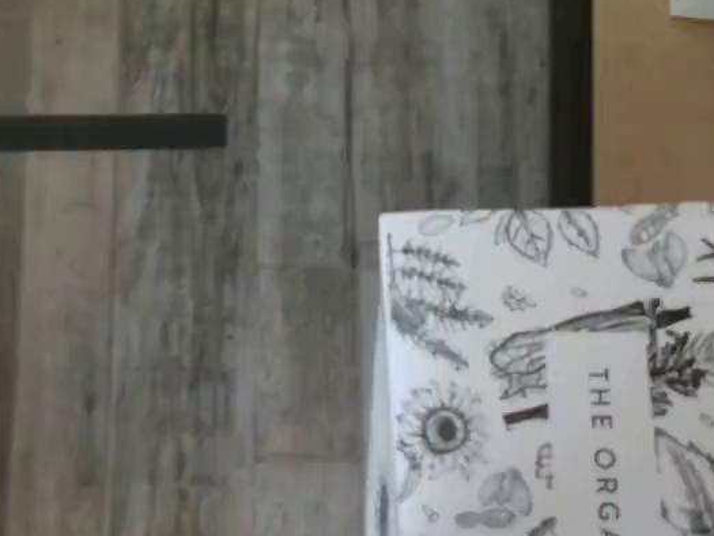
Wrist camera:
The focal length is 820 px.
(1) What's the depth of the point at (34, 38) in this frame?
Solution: 0.431 m.
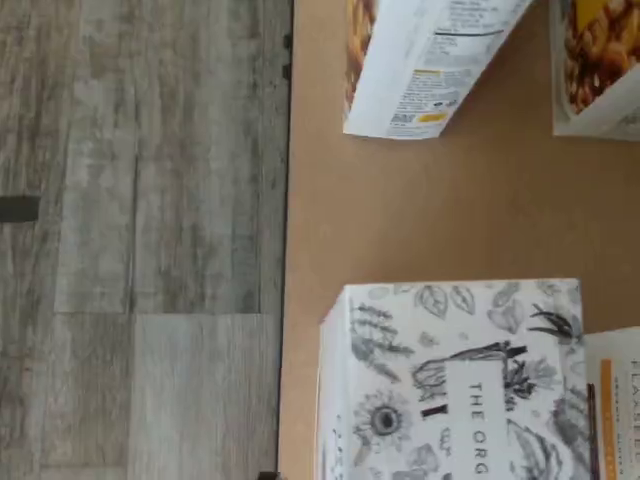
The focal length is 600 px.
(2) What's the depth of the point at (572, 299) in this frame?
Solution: 0.162 m.
